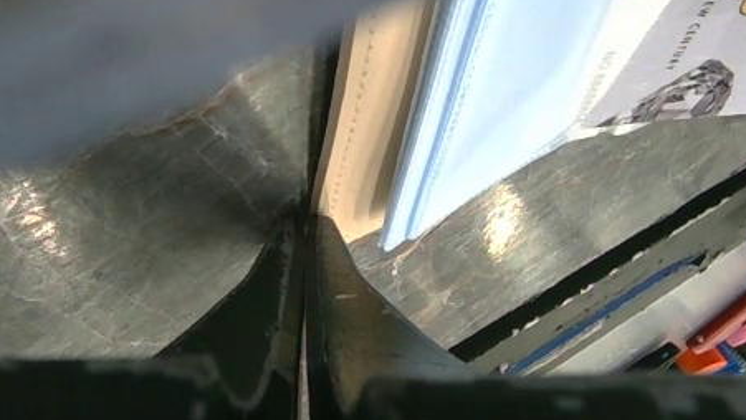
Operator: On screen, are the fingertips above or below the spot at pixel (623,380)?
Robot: above
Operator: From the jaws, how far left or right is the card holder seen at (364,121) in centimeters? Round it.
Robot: 1 cm right
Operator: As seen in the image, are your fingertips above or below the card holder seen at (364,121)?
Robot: below
